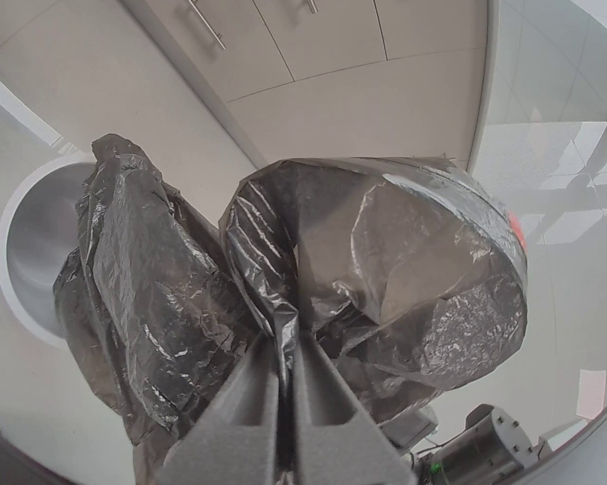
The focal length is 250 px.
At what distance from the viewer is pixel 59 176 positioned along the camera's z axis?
0.19m

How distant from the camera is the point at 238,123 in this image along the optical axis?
725 millimetres

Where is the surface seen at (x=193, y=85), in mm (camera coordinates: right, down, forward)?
(-330, -467, 601)

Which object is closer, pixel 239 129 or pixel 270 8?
pixel 270 8

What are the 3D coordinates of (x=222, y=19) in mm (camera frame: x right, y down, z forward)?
(-165, -465, 371)

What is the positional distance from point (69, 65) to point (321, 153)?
0.72m

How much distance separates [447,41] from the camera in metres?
0.36

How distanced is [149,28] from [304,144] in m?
0.57

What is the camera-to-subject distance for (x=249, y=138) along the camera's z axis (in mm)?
781

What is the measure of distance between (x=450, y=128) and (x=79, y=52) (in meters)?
0.93

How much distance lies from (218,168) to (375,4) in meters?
0.64

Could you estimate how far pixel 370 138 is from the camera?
0.66 meters

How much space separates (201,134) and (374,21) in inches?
22.49

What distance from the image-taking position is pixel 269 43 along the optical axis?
0.42 meters

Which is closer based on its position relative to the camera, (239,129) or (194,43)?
(194,43)

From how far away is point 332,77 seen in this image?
1.613 ft

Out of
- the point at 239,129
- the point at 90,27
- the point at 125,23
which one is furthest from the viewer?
the point at 239,129

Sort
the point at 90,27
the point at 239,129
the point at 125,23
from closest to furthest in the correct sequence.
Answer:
1. the point at 90,27
2. the point at 125,23
3. the point at 239,129

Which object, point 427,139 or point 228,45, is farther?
point 427,139

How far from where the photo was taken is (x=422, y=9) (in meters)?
0.31

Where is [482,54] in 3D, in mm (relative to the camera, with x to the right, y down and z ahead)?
(392, -374, 363)

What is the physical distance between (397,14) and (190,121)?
1.991ft

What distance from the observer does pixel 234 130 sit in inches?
30.20
